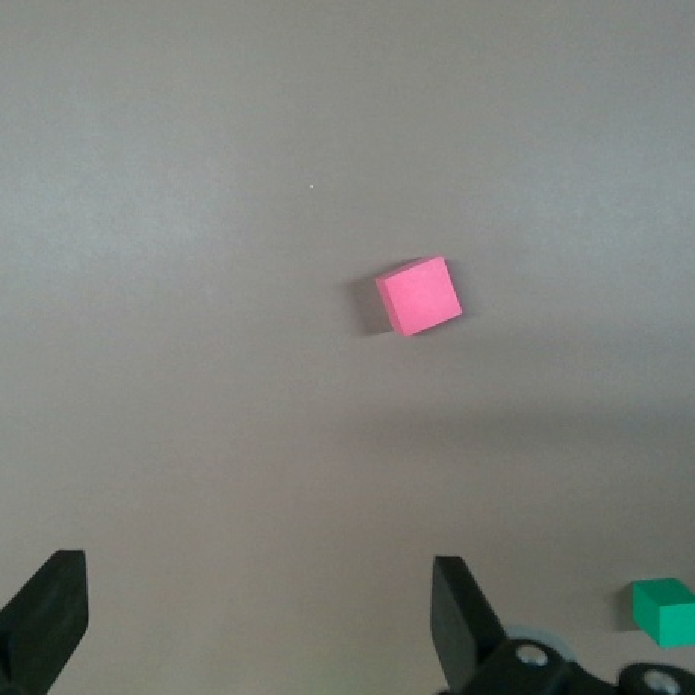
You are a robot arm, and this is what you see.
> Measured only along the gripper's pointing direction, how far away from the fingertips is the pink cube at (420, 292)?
The pink cube at (420, 292) is 403 millimeters ahead.
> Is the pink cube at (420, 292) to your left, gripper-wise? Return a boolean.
false
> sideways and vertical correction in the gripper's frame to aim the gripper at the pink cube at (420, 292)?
The gripper should go 126 millimeters to the right and 97 millimeters up.
